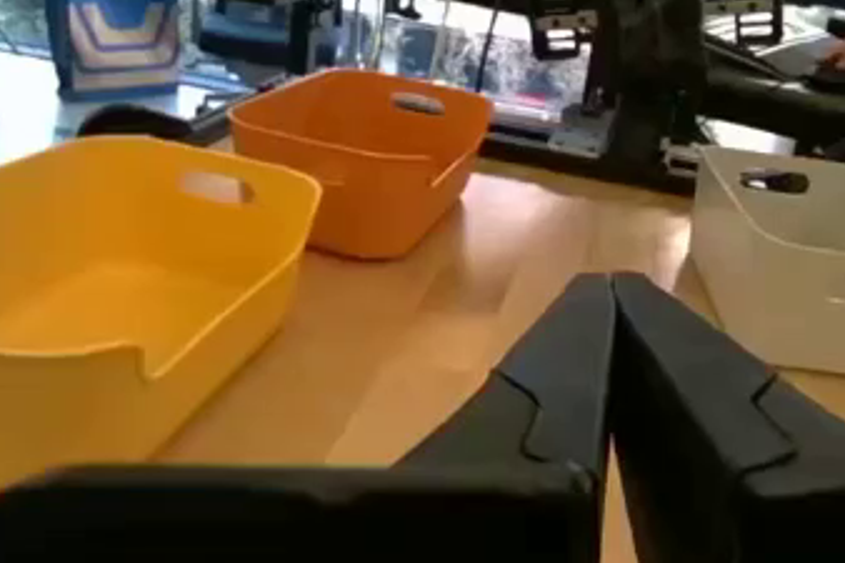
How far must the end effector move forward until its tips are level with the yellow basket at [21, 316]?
25.2 centimeters
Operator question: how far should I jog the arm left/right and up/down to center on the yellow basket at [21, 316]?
Left 26.5 centimeters and down 14.8 centimeters
